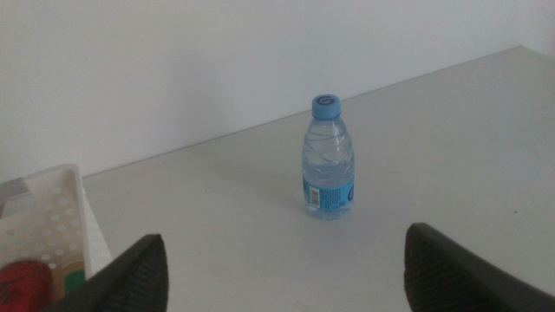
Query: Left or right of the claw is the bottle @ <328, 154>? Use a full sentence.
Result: From the hand's current position, the bottle @ <328, 154> is to the right.
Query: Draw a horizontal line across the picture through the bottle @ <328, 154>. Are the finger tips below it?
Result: Yes.
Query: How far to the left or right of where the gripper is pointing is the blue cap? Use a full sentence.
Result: The lateral shift required before the jaws line up with the blue cap is 0.050 m to the right.
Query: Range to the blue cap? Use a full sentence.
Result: From where the picture was taken, the blue cap is about 0.428 m away.
